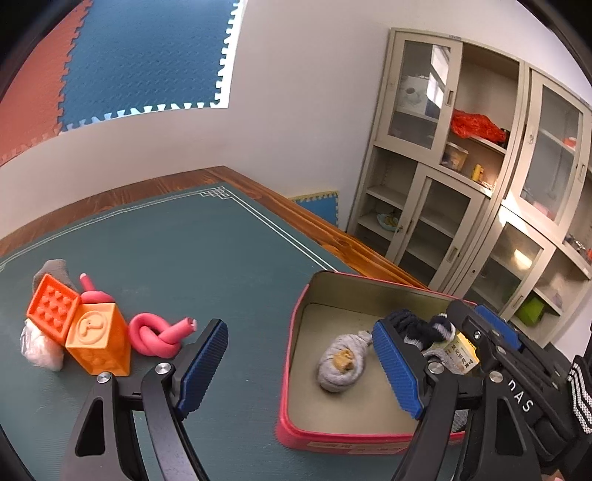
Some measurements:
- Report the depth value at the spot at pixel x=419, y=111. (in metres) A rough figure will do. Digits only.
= 1.00
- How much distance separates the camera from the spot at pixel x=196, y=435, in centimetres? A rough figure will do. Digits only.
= 13
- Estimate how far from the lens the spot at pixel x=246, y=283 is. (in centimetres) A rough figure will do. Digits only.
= 30
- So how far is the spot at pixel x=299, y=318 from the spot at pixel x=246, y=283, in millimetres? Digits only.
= 99
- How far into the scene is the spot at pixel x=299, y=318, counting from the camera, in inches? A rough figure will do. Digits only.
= 9
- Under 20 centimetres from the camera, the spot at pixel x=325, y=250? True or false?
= false
